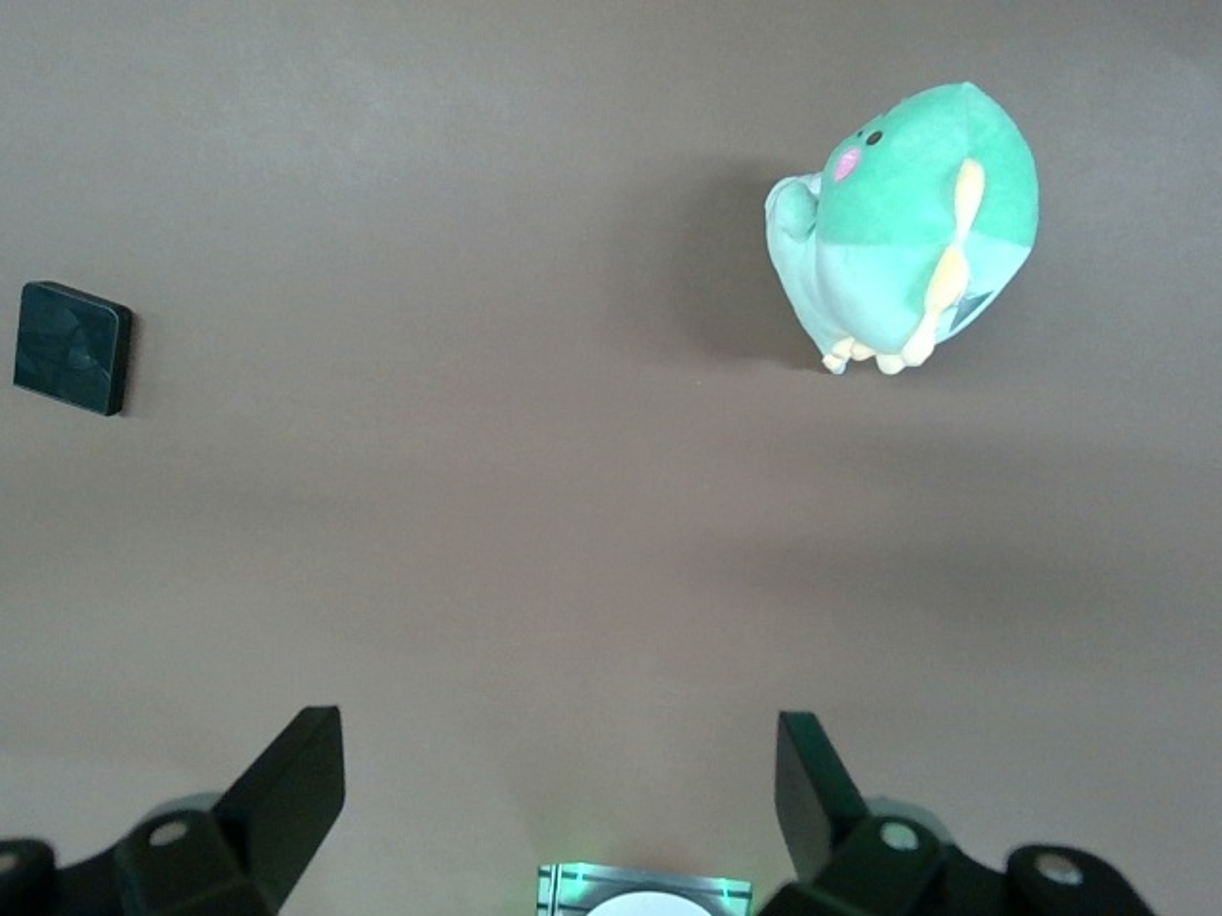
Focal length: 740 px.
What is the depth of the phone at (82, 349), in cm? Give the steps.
Physical size: about 7.9 cm
Edge pixels: (15, 341), (127, 355)
Apparent size = sqrt((127 - 15)^2 + (355 - 341)^2) = 113 px
Distance = focal length * physical size / apparent size = 740 * 7.9 / 113 = 51.7 cm
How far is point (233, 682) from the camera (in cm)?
62.9
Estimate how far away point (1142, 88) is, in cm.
47.5
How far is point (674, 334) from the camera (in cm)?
53.2
